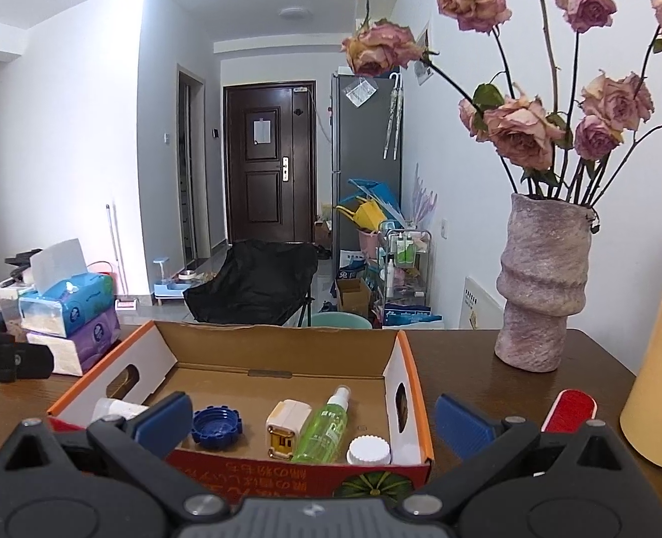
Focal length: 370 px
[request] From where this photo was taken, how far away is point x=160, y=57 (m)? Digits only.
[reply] 2.552
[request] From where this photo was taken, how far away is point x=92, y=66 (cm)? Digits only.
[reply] 216.0
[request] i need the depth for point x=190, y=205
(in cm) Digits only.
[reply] 367.4
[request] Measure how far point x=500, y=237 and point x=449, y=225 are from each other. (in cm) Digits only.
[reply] 56.6
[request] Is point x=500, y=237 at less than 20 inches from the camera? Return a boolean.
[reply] False
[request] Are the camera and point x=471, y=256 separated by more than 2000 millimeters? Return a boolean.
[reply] False
